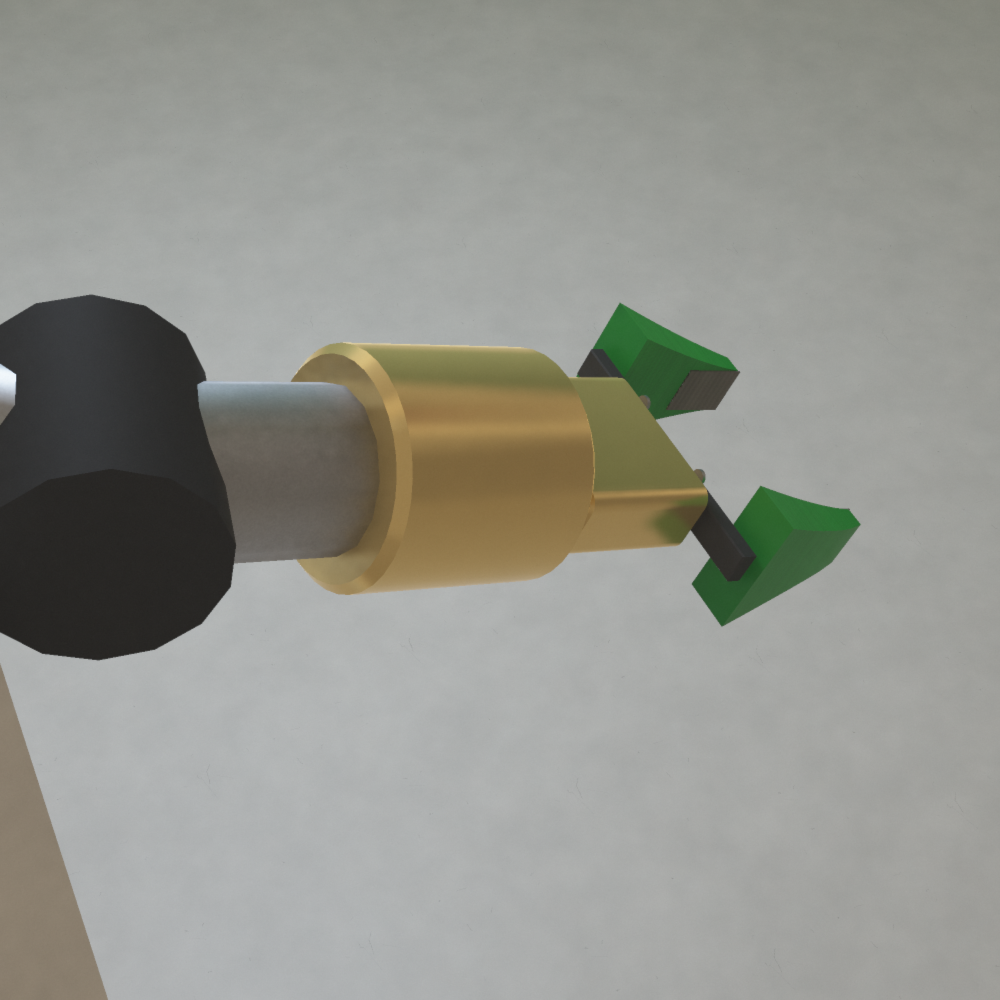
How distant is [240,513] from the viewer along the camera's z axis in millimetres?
444

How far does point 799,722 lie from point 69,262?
1022 mm

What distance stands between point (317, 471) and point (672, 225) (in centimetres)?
165.2

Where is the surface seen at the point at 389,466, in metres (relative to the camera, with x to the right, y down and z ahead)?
(-0.029, -0.009, 0.464)

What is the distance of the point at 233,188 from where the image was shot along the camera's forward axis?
2.133 m

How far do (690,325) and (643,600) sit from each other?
1.369ft

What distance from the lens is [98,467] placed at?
0.399 m

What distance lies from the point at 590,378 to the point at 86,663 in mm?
1112

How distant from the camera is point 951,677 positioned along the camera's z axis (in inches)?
60.95

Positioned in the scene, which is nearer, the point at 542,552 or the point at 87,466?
the point at 87,466

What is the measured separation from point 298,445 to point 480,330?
1478 millimetres

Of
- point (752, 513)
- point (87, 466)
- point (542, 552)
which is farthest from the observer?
point (752, 513)

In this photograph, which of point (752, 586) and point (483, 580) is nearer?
point (483, 580)

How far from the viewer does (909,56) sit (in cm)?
233.2

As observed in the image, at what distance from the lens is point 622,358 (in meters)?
0.582

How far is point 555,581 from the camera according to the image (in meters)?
1.642

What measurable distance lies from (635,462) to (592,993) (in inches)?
34.78

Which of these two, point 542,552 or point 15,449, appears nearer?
point 15,449

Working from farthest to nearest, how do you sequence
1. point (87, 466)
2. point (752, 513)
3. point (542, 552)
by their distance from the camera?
point (752, 513), point (542, 552), point (87, 466)

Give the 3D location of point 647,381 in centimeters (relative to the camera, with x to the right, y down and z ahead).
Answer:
(4.9, -4.0, 58.9)

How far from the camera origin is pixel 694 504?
53.6cm

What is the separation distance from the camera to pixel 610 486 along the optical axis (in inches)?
20.36

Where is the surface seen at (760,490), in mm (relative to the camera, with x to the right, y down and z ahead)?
(79, -3, 535)
